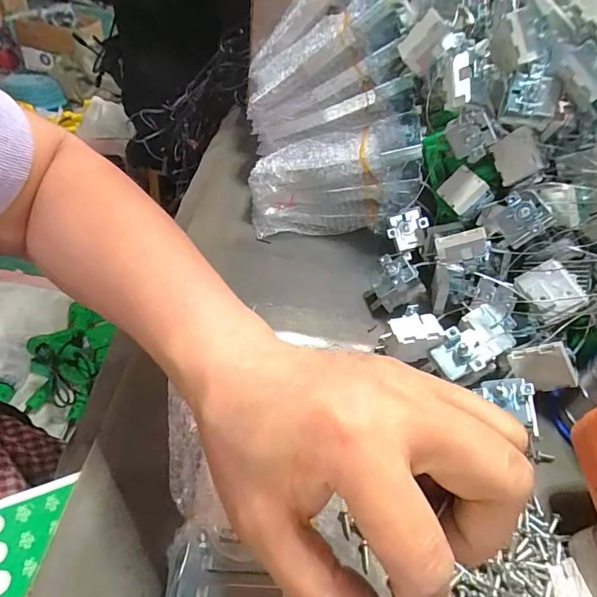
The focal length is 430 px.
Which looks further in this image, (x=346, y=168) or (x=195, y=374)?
(x=346, y=168)

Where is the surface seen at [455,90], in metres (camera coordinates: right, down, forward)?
(0.114, -0.150, 0.307)

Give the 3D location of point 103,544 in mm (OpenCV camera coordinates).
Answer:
(-98, 124, 215)

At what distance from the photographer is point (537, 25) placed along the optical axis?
309mm

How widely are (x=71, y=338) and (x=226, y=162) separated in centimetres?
81.3

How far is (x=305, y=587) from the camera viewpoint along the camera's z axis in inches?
5.06

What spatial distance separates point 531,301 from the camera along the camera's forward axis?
12.25 inches

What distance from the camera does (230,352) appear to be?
17.0 cm

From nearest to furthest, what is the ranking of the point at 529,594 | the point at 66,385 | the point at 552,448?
the point at 529,594 → the point at 552,448 → the point at 66,385

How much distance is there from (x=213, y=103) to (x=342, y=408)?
23.33 inches

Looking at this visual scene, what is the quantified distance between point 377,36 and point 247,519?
388 millimetres

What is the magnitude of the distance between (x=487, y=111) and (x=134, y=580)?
0.374m

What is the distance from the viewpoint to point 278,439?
133 mm

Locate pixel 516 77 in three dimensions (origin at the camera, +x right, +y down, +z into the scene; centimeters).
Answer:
(15.9, -16.2, 31.0)

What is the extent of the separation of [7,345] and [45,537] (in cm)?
104.3

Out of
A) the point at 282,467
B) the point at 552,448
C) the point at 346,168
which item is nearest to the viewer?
the point at 282,467

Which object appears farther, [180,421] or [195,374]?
[180,421]

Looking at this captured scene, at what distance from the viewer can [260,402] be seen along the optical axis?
0.143 meters

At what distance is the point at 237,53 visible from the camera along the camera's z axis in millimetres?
519

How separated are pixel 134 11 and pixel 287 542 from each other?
990 millimetres

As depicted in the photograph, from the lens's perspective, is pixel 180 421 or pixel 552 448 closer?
pixel 180 421

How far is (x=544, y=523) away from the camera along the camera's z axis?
0.241 m

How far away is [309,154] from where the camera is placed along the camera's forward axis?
39.7 cm
